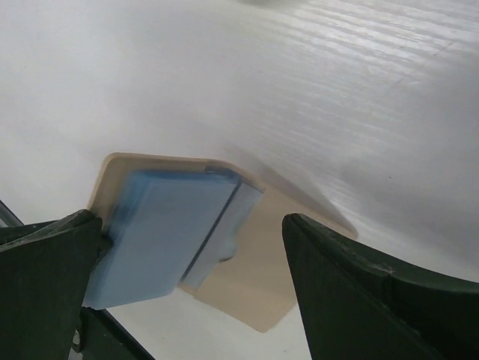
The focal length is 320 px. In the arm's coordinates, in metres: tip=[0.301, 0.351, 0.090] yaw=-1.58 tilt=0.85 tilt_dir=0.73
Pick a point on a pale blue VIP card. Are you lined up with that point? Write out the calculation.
Pale blue VIP card: pixel (172, 202)
Where the gripper would land, going straight down: (240, 193)
Gap right in the picture ~ -0.015 m
Gap up in the picture ~ 0.003 m
Picture right, in the arm's axes = (cos(yaw), sin(yaw)) = (cos(-1.58), sin(-1.58)) = (-0.009, -1.000)
Picture up, in the arm's axes = (-sin(yaw), cos(yaw)) = (1.000, -0.009)
Move = gap right * picture right + gap up * picture up = -0.015 * (-0.009, -1.000) + 0.003 * (1.000, -0.009) = (0.003, 0.015) m
Goal = tip + move = (0.301, 0.351) + (0.003, 0.015) = (0.304, 0.366) m
Length of the move = sqrt(0.003**2 + 0.015**2) = 0.015 m
Lined up (within 0.02 m)? 0.015 < 0.02, so yes
